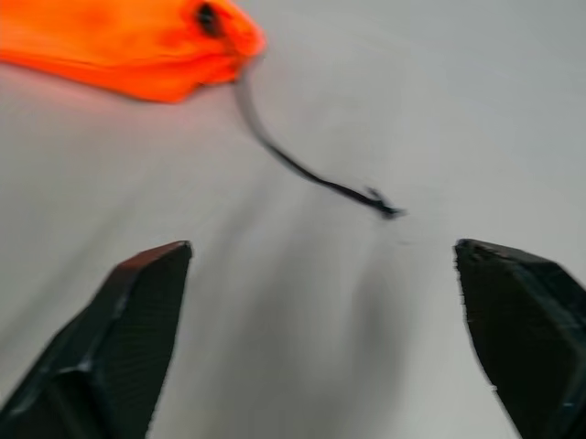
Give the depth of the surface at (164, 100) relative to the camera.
9.5 in
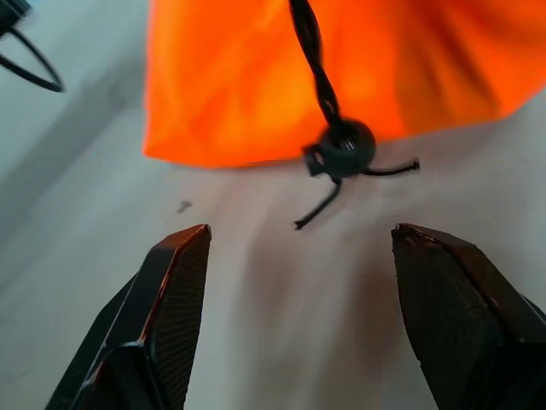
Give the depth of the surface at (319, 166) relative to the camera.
4.3 in
